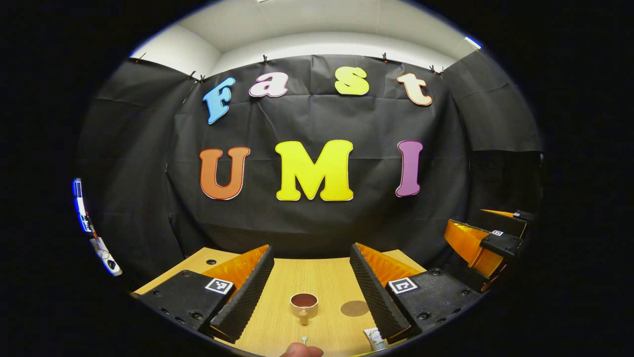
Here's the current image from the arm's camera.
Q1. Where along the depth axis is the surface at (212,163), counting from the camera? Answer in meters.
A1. approximately 0.660 meters

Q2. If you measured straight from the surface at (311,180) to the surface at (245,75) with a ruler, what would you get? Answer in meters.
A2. approximately 0.830 meters

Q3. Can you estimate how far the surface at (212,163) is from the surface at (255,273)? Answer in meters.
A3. approximately 0.760 meters

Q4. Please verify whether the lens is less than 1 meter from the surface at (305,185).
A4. yep

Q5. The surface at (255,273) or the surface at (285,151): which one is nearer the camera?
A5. the surface at (255,273)

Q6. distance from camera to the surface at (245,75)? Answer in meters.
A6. approximately 0.686 meters

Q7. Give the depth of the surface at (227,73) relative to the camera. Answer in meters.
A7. approximately 0.682 meters

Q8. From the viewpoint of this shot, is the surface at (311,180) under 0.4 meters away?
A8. nope

